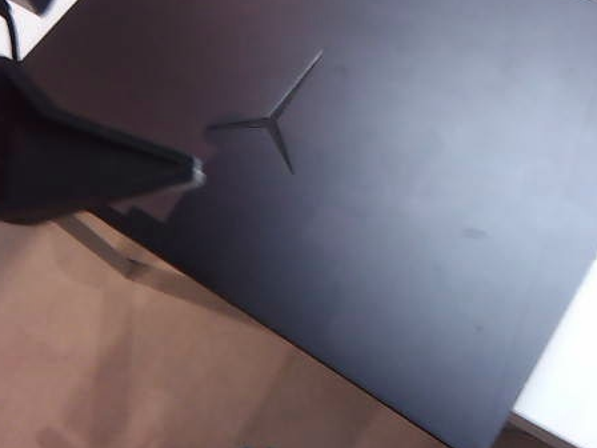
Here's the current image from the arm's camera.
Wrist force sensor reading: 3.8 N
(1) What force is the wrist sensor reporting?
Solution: The wrist sensor is reporting 3.8 N.
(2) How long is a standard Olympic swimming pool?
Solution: 50 metres
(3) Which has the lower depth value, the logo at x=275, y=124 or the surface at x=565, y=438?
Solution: the surface at x=565, y=438
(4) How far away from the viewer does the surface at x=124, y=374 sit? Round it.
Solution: 1.12 m
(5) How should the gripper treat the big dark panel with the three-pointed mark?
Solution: Touch it gently and avoid scraping or pressing hard on its smooth surface.
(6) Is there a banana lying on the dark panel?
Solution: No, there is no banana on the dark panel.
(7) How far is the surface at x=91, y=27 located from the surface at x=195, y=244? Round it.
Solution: 0.19 m
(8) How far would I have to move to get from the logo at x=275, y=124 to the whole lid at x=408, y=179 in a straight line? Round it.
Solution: 0.08 m
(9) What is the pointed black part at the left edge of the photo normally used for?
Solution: Gripping objects
